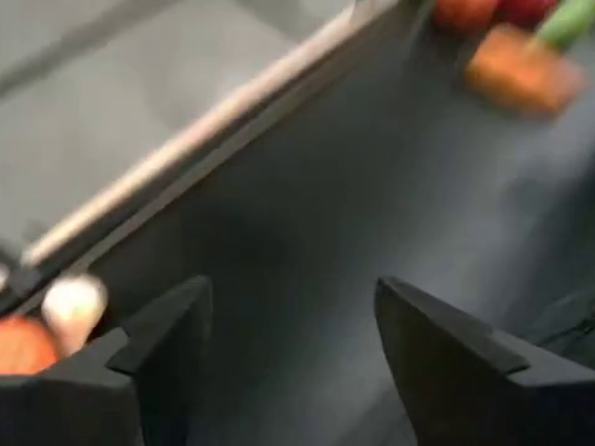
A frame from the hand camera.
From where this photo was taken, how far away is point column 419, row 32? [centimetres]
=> 52.5 cm
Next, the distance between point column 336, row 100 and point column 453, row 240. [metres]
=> 0.200 m
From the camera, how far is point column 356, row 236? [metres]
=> 0.395 m
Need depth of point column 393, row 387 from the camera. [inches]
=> 13.3 in
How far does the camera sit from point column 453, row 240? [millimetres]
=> 401 mm
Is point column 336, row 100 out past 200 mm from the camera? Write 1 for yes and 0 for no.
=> 1
